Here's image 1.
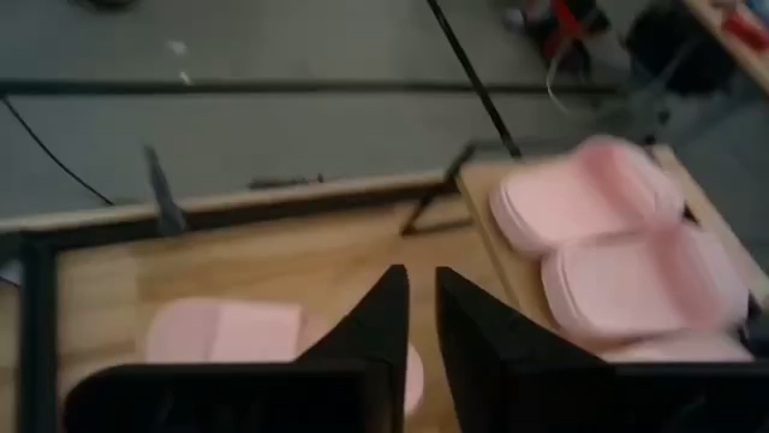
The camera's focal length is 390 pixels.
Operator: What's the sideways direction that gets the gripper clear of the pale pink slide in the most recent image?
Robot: left
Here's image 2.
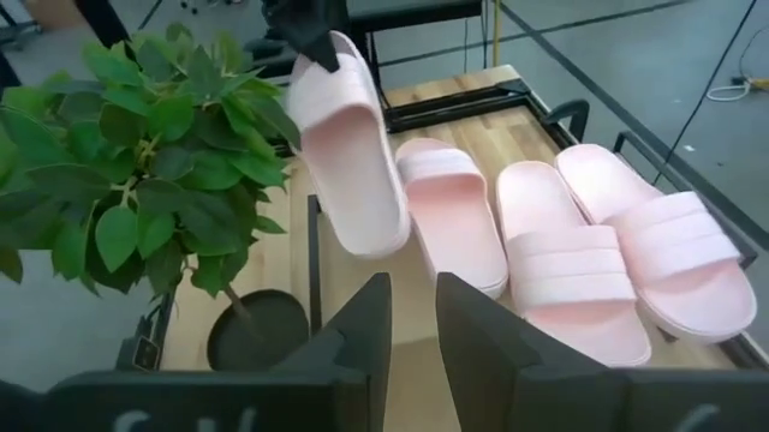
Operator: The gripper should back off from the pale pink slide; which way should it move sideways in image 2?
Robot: left
